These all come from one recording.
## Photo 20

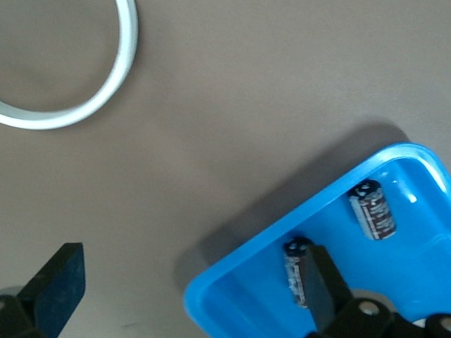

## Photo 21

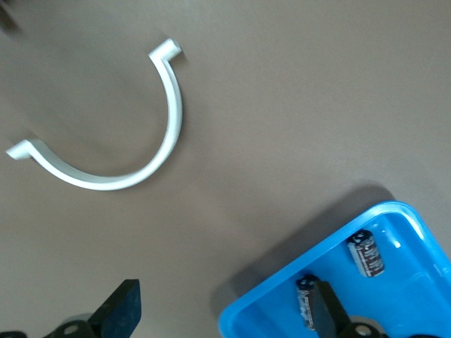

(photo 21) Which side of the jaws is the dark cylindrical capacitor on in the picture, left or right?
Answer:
right
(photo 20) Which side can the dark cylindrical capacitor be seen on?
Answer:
right
